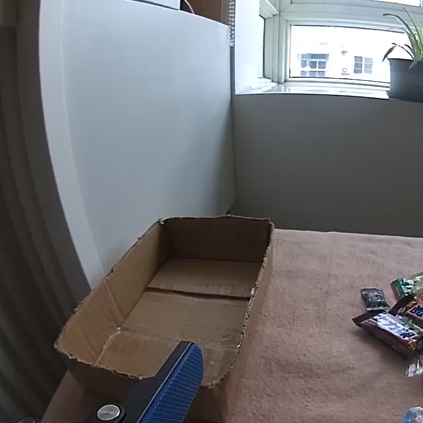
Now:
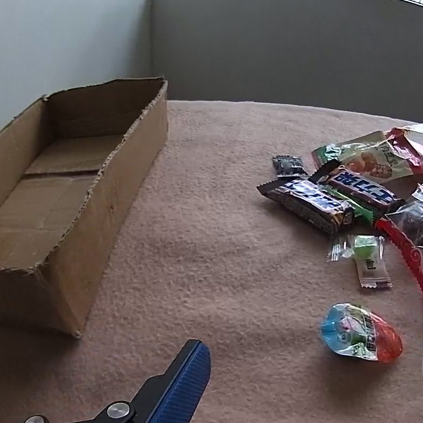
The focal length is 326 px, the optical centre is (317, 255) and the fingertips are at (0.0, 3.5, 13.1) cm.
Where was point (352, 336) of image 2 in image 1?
out of view
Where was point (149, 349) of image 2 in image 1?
out of view
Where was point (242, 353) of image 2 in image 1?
out of view
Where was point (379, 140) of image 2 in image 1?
out of view
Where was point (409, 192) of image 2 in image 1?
out of view
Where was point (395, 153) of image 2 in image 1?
out of view
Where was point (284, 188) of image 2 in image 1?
[372, 321]
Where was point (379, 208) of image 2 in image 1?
out of view
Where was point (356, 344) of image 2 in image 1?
out of view
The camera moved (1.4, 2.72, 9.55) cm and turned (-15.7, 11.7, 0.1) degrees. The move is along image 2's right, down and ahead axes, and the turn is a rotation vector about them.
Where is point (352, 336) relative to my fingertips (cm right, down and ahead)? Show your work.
Match in image 1: out of view, so can't triangulate
Depth by eye ≈ 16.4 cm
Right of the camera = (x - centre x) × depth / focal length = (352 - 317) × 16.4 / 326 = 1.8 cm
Down from the camera = (y - centre y) × depth / focal length = (336 - 255) × 16.4 / 326 = 4.1 cm
From the fingertips = (right, down, depth) - fingertips = (1.8, 4.1, 16.4) - (0.0, 3.5, 13.1) = (1.8, 0.6, 3.3) cm
Between the fingers? no
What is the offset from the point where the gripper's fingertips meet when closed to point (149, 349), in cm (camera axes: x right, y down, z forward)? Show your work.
Match in image 1: out of view, so can't triangulate
Depth by eye ≈ 15.4 cm
Right of the camera ≈ -9.1 cm
Down from the camera ≈ 5.1 cm
From the fingertips = (right, down, depth) - fingertips = (-9.1, 5.1, 15.4) - (0.0, 3.5, 13.1) = (-9.1, 1.6, 2.3) cm
Between the fingers? no
